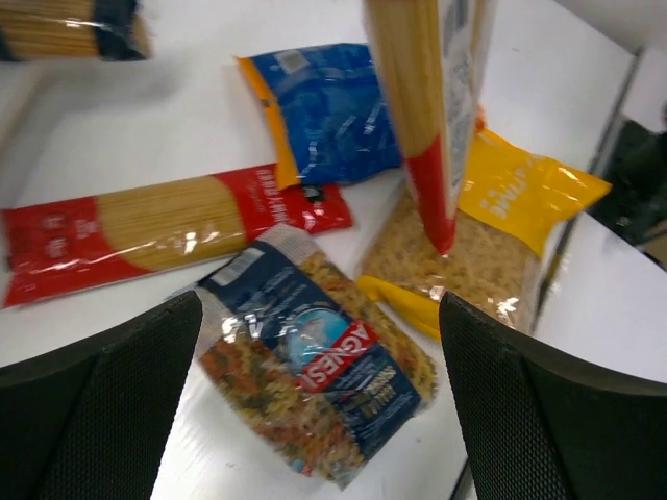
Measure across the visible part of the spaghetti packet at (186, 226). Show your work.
Real size: about 27.8 cm
Opposite edges: (9, 257), (343, 200)
Apparent size = sqrt((343 - 9)^2 + (257 - 200)^2) = 339 px
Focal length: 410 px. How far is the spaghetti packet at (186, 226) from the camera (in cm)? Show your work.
Distance = focal length * real size / apparent size = 410 * 27.8 / 339 = 33.6 cm
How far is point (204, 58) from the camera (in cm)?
44.7
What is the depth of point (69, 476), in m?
0.078
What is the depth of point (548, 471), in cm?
7.5
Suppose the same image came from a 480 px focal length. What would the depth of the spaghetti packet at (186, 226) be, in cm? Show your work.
Distance = focal length * real size / apparent size = 480 * 27.8 / 339 = 39.4 cm
